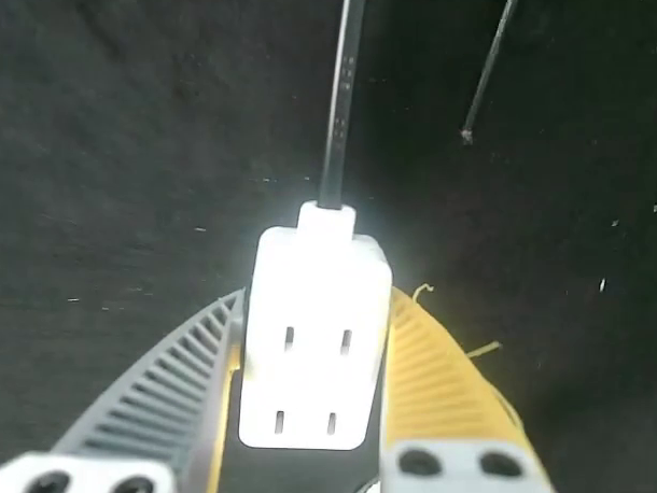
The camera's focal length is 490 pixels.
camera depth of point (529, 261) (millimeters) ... 181
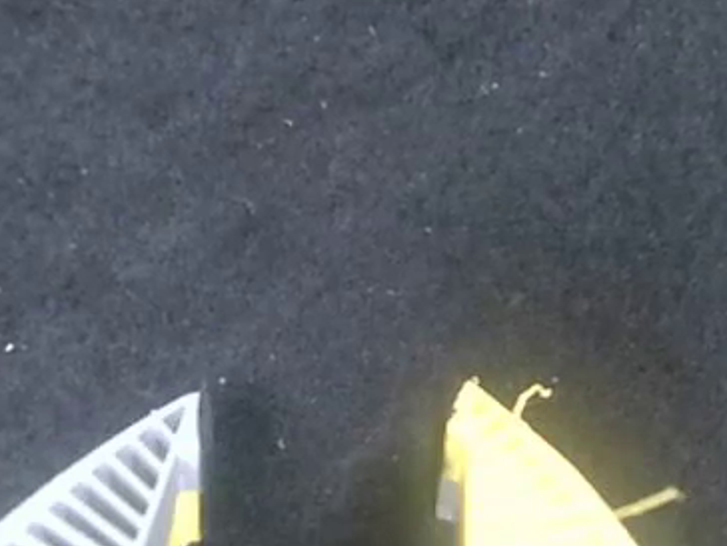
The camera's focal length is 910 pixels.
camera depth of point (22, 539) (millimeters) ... 91
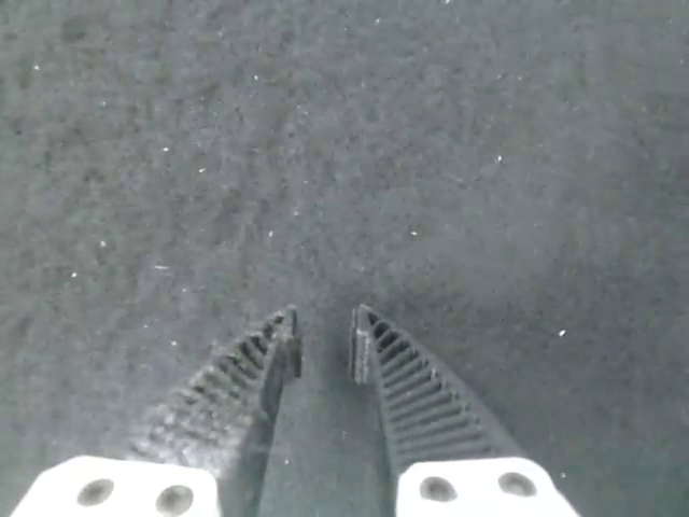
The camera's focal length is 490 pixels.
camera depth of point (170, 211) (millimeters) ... 140
